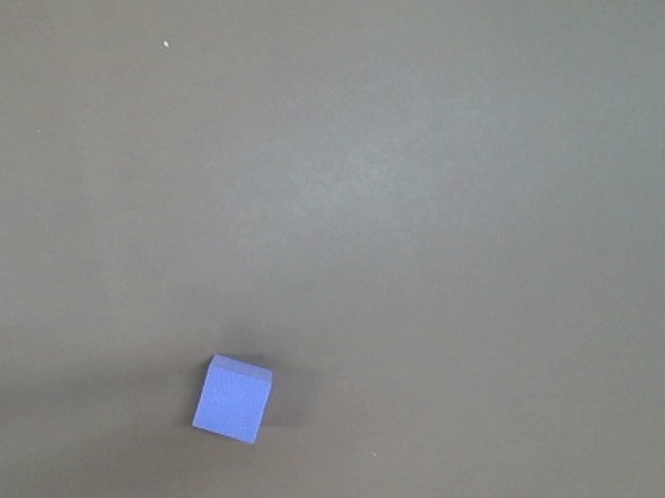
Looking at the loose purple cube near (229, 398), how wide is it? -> 62 millimeters
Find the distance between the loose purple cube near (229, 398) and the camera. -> 573 millimeters
